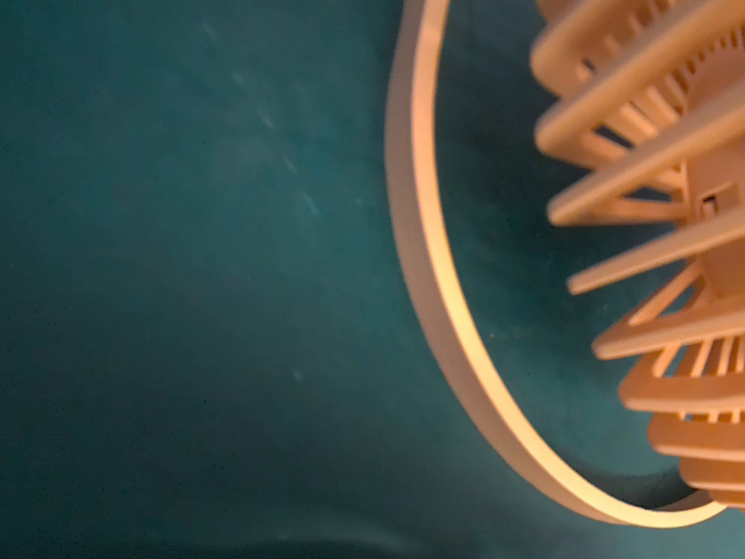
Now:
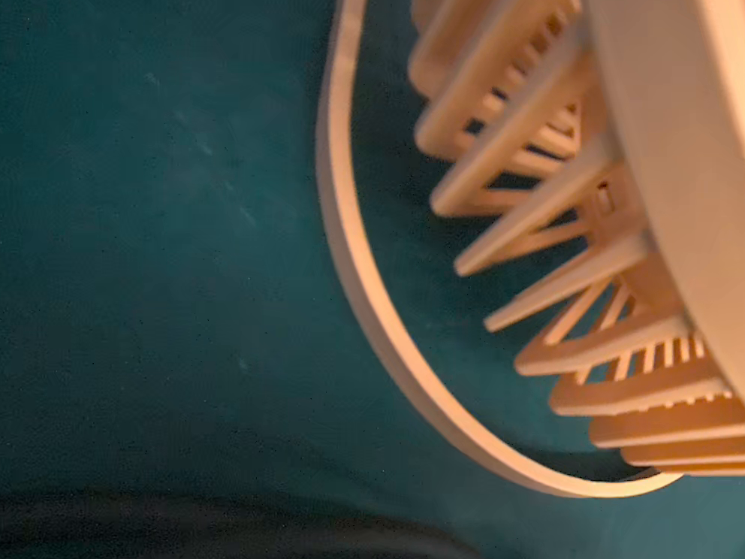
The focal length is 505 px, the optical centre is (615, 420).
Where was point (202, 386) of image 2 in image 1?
[253, 398]
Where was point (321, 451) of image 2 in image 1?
[377, 473]
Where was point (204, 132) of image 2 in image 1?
[265, 100]
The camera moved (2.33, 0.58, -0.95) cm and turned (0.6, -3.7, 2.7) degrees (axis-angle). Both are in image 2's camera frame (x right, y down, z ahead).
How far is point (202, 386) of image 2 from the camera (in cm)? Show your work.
Match in image 1: (253, 398)
Lens distortion: small
Corrected for the turn = (253, 398) rotated by (-0.6, 3.7, -2.7) degrees = (300, 420)
Disparity in x = 300 - 202 = 98 px
Pixels from centre = 300 - 615 = -315 px
Depth = (focal length × move right - pixels from centre × move ahead) / disparity = (505 × 2.33 - (-315) × (-0.95)) / 98 = (1176.65 - 299.25) / 98 = 877.4 / 98 = 9.0 cm
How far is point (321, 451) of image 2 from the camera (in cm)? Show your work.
Match in image 1: (377, 473)
Lens distortion: small
Corrected for the turn = (377, 473) rotated by (-0.6, 3.7, -2.7) degrees = (418, 487)
Disparity in x = 418 - 321 = 97 px
Pixels from centre = 418 - 615 = -197 px
Depth = (focal length × move right - pixels from centre × move ahead) / disparity = (505 × 2.33 - (-197) × (-0.95)) / 97 = (1176.65 - 187.15) / 97 = 989.5 / 97 = 10.2 cm
